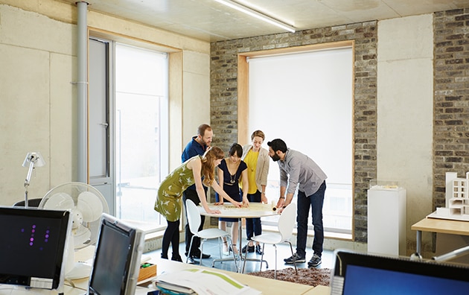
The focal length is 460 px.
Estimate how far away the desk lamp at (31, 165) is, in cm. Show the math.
Opposite edges: (42, 158), (24, 206)
Actual size: about 35.5 cm
Apparent size = sqrt((42 - 24)^2 + (206 - 158)^2) = 51 px
Distance = focal length * actual size / apparent size = 460 * 35.5 / 51 = 320.2 cm
